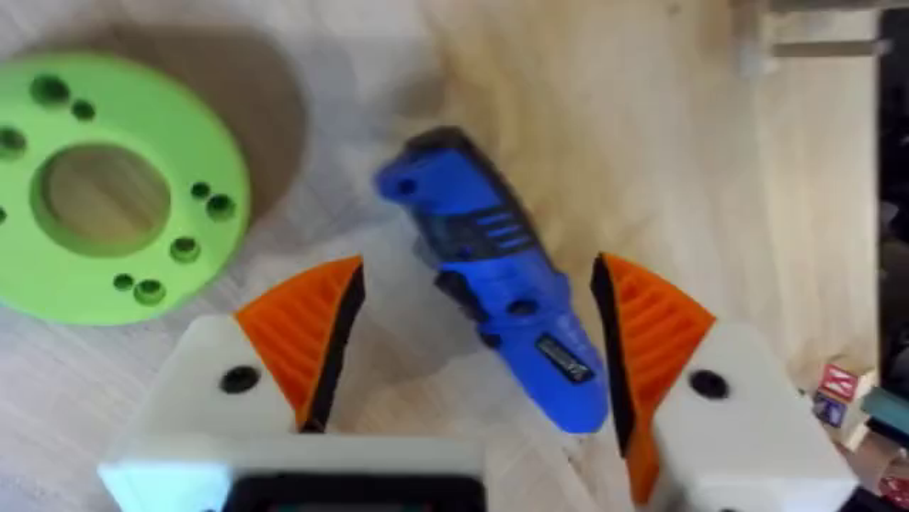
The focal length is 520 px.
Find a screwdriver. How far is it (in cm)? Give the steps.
Position in the image: (496, 275)
Edges: (464, 310), (548, 256)
Apparent size = √((548 − 464)² + (310 − 256)²) = 100 px
Actual size ≈ 4.6 cm
Depth = focal length × actual size / apparent size = 520 × 4.6 / 100 = 23.9 cm
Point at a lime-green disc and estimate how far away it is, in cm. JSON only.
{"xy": [107, 201], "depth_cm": 18.4}
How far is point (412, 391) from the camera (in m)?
0.281
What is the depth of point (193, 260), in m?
0.188
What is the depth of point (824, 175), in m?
0.413
